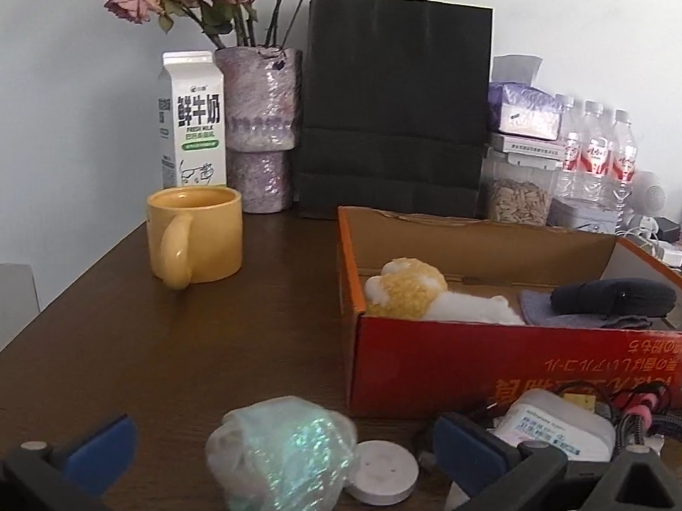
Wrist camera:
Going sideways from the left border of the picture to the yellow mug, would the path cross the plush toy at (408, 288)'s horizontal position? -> no
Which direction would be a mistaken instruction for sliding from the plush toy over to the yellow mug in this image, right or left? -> right
